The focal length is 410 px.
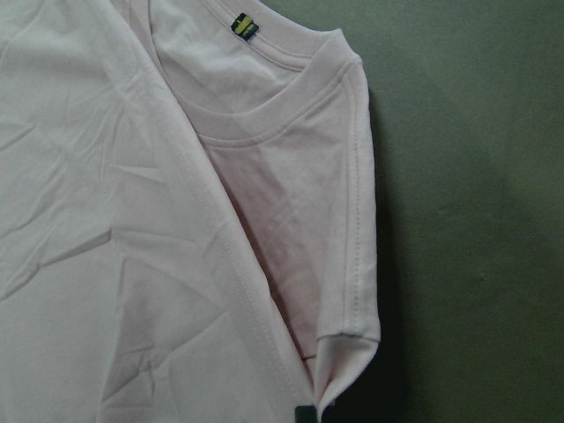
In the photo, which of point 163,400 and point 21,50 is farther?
point 21,50

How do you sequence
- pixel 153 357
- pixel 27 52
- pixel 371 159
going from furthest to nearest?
pixel 27 52, pixel 153 357, pixel 371 159

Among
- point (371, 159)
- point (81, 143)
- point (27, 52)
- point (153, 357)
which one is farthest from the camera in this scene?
point (27, 52)

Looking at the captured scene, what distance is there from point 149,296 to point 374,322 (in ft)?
0.497

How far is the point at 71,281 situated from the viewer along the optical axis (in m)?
0.283

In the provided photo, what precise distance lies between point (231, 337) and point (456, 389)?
0.120 metres

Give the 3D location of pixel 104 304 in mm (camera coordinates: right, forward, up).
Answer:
(-119, 270, -63)

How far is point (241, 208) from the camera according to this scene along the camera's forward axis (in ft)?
0.787

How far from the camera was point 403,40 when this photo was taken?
0.215 meters

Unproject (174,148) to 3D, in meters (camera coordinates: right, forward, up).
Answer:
(-0.067, 0.253, 0.038)

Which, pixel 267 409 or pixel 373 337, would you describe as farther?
pixel 267 409

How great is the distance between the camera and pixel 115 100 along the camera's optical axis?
28.3 cm

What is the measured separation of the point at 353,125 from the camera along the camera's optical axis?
0.710ft

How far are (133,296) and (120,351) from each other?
3.6cm

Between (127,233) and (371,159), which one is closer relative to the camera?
(371,159)

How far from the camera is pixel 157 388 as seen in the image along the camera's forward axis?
0.249m

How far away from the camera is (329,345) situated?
0.169m

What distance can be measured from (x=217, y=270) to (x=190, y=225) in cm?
3.5

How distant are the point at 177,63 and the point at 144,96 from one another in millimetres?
30

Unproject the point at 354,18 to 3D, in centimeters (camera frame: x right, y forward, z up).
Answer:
(4.0, 22.6, 10.6)

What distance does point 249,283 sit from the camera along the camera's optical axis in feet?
0.675

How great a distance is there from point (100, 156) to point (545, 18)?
10.71 inches

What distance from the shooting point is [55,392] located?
0.917 feet
